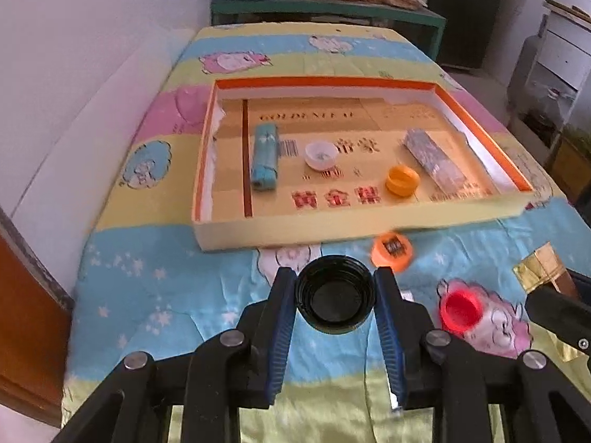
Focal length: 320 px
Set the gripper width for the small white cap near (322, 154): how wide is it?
~3.2 centimetres
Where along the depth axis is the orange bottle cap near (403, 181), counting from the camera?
~29.7 centimetres
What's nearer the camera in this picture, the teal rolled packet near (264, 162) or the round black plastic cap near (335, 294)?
The round black plastic cap
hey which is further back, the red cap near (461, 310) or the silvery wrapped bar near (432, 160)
The silvery wrapped bar
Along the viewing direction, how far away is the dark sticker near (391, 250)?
~22.8 centimetres
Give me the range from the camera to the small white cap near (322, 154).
~30.0 centimetres
